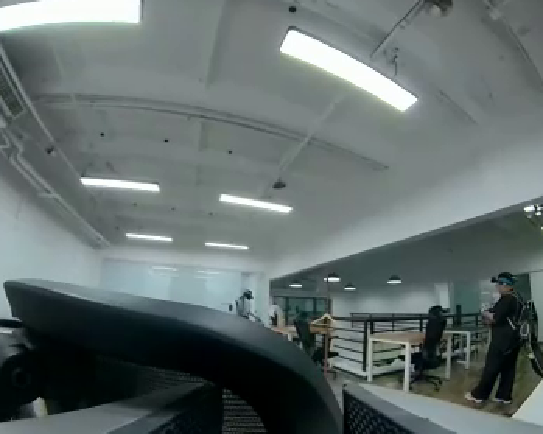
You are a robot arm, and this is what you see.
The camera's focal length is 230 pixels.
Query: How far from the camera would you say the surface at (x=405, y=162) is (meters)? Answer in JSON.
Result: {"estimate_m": 3.333}
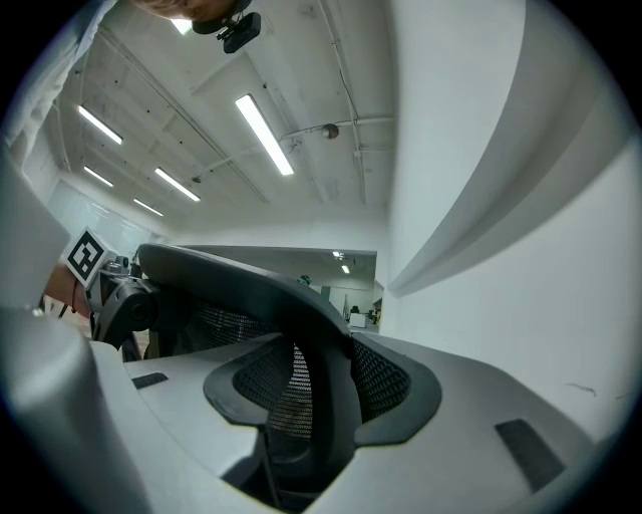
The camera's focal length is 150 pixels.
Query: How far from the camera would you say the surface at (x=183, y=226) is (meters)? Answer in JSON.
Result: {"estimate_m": 5.038}
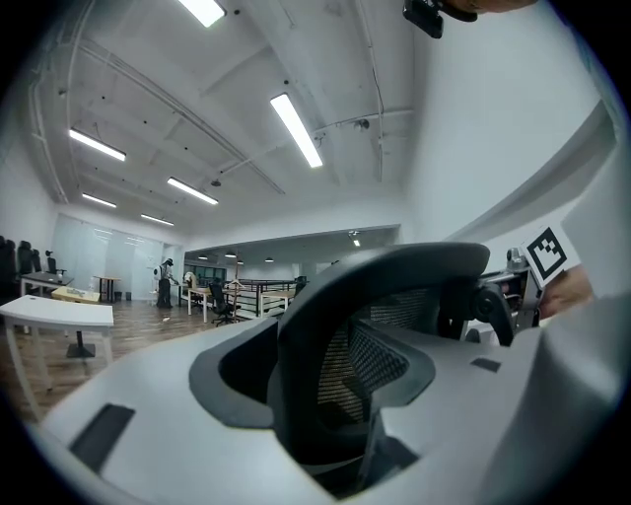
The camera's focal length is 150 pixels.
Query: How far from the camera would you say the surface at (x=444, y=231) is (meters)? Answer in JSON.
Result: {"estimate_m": 1.299}
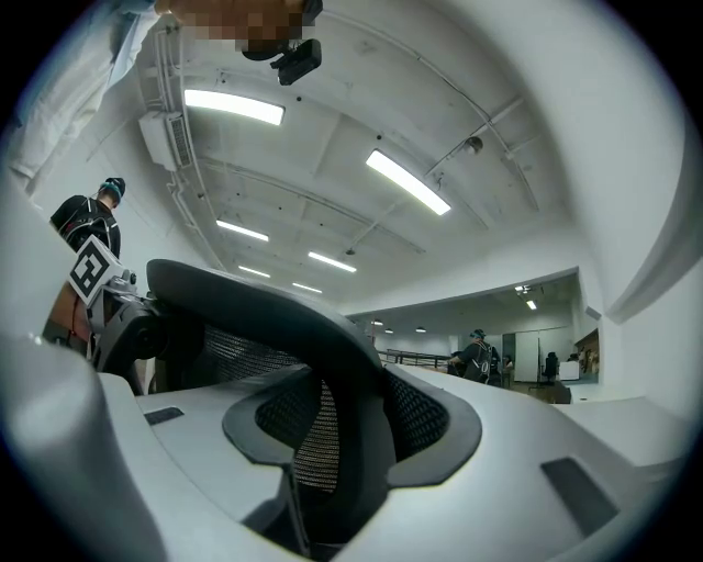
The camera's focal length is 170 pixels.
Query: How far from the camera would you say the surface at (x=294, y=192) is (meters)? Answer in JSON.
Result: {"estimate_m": 2.618}
